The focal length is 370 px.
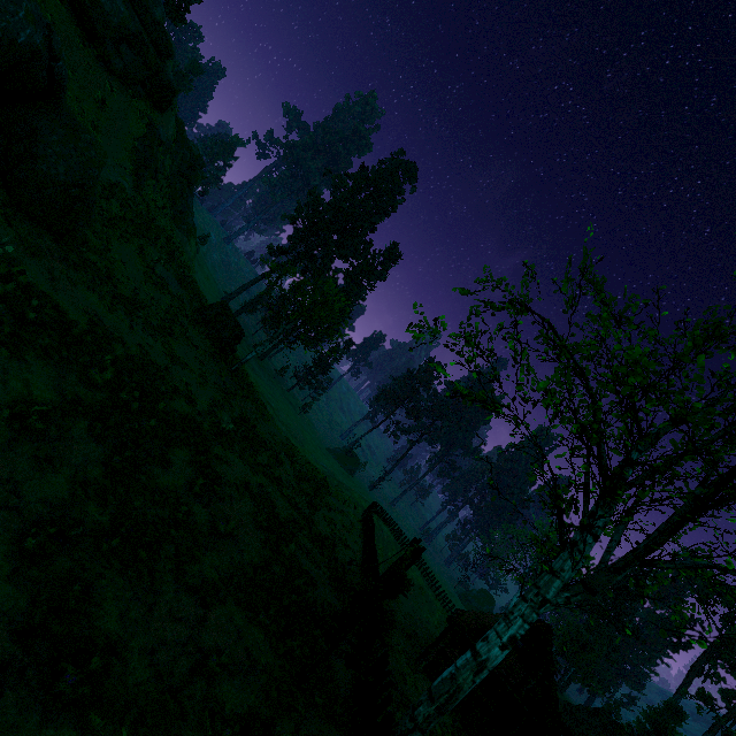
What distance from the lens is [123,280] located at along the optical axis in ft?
58.4

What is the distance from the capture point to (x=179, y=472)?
11453 millimetres

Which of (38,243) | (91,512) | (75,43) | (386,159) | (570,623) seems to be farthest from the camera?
(386,159)

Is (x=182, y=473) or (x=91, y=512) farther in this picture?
(x=182, y=473)

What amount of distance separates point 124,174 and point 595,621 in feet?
258

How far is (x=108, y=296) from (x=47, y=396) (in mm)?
8978

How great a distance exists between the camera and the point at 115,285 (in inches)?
665

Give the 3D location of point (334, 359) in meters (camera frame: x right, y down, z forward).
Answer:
(-6.79, -1.73, 73.69)

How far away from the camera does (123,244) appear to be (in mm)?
18828

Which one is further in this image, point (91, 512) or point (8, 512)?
point (91, 512)

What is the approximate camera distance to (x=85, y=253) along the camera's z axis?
1595 cm

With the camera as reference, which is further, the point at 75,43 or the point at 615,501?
the point at 75,43

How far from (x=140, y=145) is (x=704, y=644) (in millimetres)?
33476

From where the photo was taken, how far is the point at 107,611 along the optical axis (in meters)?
6.90

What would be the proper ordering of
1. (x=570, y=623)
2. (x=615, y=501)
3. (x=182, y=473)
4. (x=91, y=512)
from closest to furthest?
(x=91, y=512), (x=615, y=501), (x=182, y=473), (x=570, y=623)

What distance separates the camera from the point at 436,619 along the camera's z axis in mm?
40719

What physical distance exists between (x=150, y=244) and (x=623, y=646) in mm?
104396

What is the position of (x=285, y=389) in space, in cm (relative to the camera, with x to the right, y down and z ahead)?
(-1592, 412, 7125)

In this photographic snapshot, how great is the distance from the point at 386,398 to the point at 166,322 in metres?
60.4

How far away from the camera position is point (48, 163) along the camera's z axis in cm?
1335

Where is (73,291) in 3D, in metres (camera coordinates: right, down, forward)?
(-10.81, -2.80, 13.48)

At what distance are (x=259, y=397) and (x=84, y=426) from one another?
27034 mm

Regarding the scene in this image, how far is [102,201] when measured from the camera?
60.2 feet
